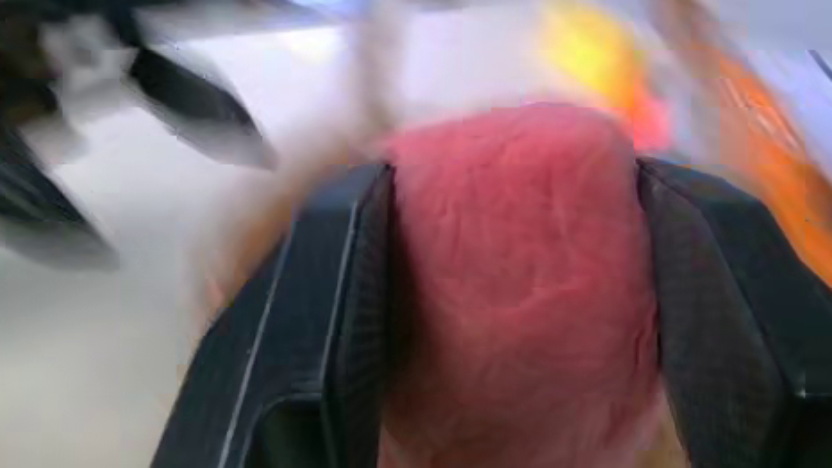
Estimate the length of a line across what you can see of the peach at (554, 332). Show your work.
Real size ≈ 3.1 cm
Opposite edges: (397, 326), (657, 336)
Size in the image = sqrt((657 - 397)^2 + (336 - 326)^2) = 260 px
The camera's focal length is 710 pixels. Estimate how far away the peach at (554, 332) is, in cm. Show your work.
Distance from the camera = focal length * real size / size in the image = 710 * 3.1 / 260 = 8.5 cm
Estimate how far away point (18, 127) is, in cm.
22.3
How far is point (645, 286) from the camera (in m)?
0.085
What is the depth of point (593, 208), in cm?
8.7
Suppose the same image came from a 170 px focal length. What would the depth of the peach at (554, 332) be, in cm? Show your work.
Distance from the camera = focal length * real size / size in the image = 170 * 3.1 / 260 = 2.0 cm
